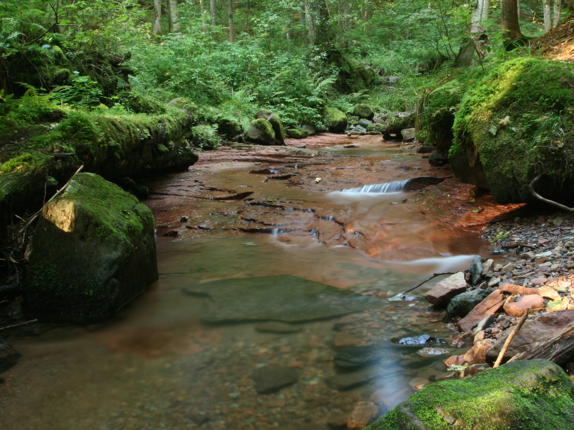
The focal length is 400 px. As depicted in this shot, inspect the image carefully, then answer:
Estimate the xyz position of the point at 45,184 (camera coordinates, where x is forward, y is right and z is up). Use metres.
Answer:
(4.27, -2.54, 0.33)

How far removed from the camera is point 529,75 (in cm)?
500

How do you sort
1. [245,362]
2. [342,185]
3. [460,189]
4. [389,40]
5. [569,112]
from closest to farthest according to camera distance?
[245,362] < [569,112] < [460,189] < [342,185] < [389,40]

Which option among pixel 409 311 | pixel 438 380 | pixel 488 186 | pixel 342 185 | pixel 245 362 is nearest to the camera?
pixel 438 380

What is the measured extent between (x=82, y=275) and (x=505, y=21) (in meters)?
7.83

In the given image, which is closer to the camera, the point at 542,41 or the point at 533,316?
the point at 533,316

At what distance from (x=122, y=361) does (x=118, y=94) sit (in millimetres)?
7031

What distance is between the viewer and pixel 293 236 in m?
6.05

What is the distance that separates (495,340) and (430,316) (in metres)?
0.84

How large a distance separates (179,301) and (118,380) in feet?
4.28

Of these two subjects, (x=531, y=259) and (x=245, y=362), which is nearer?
(x=245, y=362)

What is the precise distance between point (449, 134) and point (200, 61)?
12411 mm

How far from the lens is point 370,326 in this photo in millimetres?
3356

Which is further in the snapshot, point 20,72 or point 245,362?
point 20,72

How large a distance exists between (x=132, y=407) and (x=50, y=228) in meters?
2.02

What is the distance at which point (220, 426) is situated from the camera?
236 centimetres

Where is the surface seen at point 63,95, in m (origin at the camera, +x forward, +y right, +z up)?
(6.68, -3.69, 1.98)

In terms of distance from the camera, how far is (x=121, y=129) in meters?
6.36

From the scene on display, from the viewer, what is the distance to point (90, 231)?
369cm

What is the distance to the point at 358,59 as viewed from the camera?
24.8 meters

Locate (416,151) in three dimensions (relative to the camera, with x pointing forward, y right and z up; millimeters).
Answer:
(10617, 3549, 1742)

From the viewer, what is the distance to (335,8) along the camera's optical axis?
26422 mm

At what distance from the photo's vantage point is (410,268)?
4.62 metres
